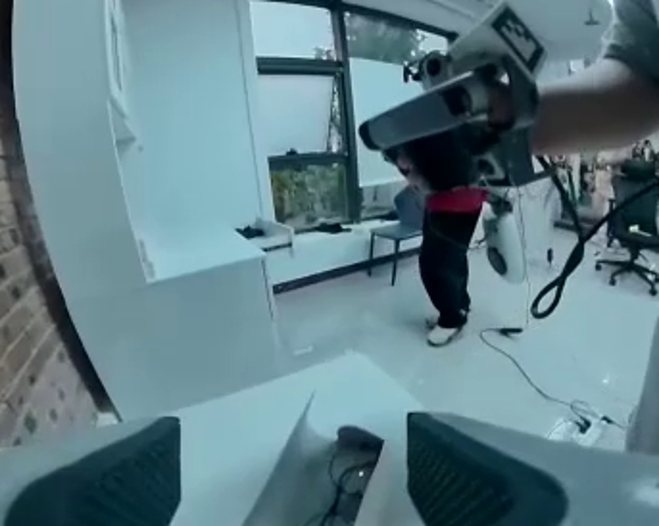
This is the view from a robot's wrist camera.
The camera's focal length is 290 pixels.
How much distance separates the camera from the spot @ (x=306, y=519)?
19 cm.
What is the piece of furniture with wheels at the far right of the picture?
It is a dark office chair.
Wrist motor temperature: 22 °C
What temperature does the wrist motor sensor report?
The wrist motor sensor reports 22 °C.
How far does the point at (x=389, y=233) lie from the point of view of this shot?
229 cm.
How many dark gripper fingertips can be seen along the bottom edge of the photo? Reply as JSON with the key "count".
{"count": 2}
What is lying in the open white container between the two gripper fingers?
Dark cables or wires
